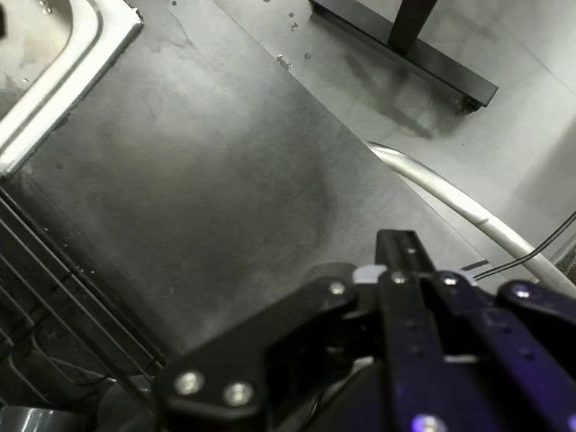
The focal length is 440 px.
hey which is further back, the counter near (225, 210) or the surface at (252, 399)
counter near (225, 210)
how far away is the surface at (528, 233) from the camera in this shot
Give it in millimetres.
1289
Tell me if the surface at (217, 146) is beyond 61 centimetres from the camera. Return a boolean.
False
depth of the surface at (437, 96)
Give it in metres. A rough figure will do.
1.28
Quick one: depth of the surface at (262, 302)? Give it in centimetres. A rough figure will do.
44
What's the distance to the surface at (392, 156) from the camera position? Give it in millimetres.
507
